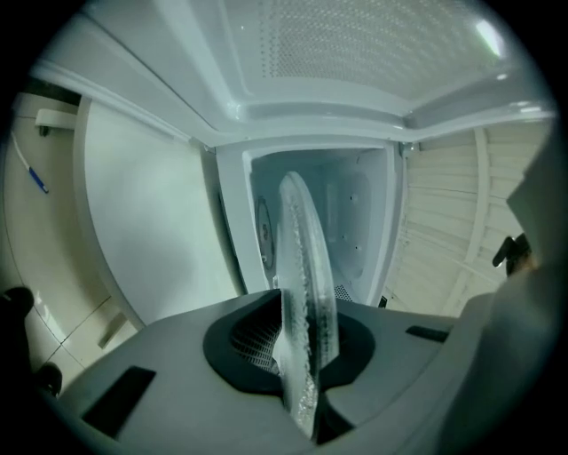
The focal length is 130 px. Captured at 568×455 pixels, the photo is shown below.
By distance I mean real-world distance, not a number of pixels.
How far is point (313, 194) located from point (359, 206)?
19.5cm

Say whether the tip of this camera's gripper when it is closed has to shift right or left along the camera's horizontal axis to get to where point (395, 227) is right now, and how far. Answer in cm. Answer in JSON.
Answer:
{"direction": "right", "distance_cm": 15.9}

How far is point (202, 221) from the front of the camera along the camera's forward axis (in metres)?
0.125

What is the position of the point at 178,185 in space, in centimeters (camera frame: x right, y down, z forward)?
(-9.0, -3.5, 9.2)

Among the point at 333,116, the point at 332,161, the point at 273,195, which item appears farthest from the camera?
the point at 273,195

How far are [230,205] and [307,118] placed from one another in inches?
4.14

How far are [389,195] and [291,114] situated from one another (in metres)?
0.163

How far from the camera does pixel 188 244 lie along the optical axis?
10.2cm

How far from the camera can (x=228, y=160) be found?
116 mm

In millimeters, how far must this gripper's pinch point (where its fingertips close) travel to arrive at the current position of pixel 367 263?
168

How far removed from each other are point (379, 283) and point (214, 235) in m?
0.280

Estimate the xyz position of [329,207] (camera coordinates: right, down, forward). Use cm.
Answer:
(12.9, -5.9, 38.5)

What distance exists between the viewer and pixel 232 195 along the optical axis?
0.128m

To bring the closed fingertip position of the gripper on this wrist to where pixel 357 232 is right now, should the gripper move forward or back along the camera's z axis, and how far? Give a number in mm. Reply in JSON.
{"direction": "forward", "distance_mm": 141}

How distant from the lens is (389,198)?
0.157 meters

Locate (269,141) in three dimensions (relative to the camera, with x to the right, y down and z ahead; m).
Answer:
(-0.017, -0.084, 0.118)

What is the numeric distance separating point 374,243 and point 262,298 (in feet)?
0.621

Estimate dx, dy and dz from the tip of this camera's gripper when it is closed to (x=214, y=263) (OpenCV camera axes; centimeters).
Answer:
(-8.9, -1.3, 2.7)

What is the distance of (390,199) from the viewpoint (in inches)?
6.21

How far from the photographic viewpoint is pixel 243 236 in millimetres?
142

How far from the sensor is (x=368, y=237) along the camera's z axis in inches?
8.04

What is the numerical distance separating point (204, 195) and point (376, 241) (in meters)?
0.243

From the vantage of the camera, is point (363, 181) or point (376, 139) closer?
point (376, 139)

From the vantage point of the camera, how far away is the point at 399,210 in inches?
6.43

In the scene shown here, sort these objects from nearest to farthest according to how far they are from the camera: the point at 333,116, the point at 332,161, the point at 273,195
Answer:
the point at 333,116 → the point at 332,161 → the point at 273,195

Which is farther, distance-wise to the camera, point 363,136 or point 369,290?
point 369,290

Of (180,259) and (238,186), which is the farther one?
(238,186)
